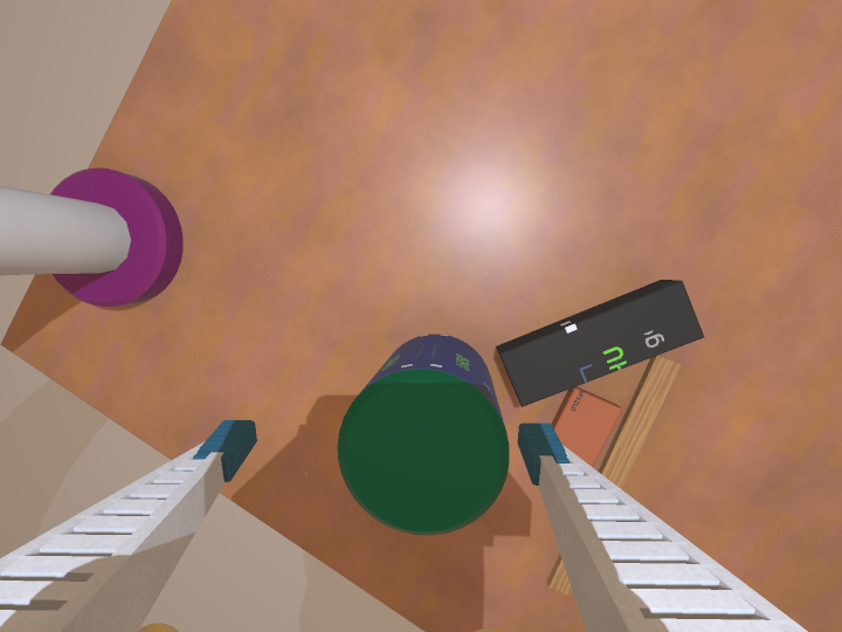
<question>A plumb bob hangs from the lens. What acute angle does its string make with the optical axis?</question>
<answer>Roughly 8°.</answer>
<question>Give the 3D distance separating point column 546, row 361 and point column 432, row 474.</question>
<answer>Roughly 10.8 cm.</answer>
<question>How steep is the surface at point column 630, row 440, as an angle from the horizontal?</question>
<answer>Roughly 0°.</answer>
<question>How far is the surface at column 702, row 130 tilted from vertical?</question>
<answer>Roughly 90°.</answer>
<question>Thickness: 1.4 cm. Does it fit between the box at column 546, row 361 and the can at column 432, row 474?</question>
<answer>No.</answer>
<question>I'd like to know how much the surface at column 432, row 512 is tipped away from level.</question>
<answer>Roughly 0°.</answer>
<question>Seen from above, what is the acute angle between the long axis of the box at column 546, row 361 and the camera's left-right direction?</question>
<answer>Roughly 23°.</answer>
